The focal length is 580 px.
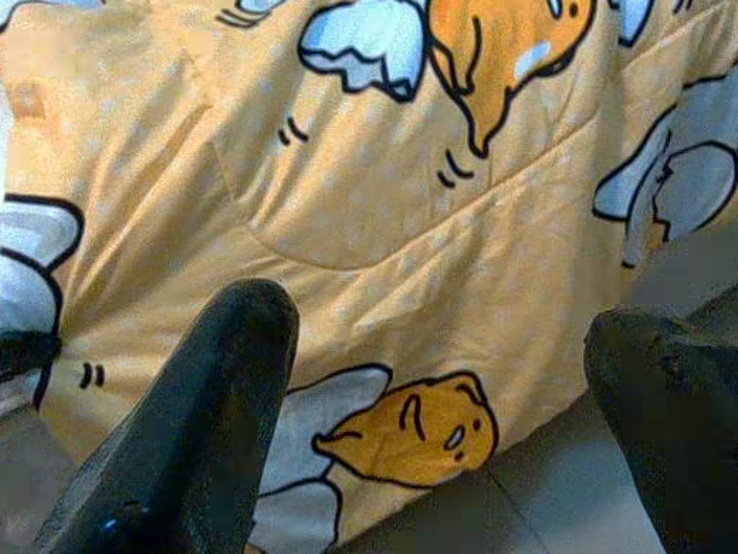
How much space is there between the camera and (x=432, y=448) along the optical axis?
52.1cm

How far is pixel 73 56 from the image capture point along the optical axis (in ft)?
1.391

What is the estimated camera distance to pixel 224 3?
48.9 centimetres

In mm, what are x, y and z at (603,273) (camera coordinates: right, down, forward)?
(197, -3, 475)

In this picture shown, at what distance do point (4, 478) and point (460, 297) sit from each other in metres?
0.356

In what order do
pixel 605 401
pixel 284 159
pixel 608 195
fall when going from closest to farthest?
pixel 605 401 → pixel 284 159 → pixel 608 195

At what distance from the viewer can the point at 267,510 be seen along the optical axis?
0.500m

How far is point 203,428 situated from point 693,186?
1.893ft

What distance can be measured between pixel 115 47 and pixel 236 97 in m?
0.116

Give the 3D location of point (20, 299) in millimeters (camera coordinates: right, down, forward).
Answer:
(-222, 14, 376)

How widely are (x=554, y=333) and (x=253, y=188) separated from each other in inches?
10.37

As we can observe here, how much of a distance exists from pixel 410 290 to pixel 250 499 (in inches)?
13.62

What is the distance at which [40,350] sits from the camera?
1.227 feet

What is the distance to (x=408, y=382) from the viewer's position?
478 mm

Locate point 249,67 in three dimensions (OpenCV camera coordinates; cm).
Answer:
(-8.4, -14.7, 40.8)

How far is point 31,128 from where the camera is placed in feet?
1.401

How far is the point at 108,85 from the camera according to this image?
414 mm

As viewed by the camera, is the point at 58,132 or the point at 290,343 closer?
the point at 290,343

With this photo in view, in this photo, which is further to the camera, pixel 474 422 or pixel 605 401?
pixel 474 422

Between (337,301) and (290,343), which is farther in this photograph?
(337,301)

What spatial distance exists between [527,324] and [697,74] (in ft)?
0.815

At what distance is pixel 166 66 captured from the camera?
430mm

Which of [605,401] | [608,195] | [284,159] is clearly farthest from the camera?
[608,195]
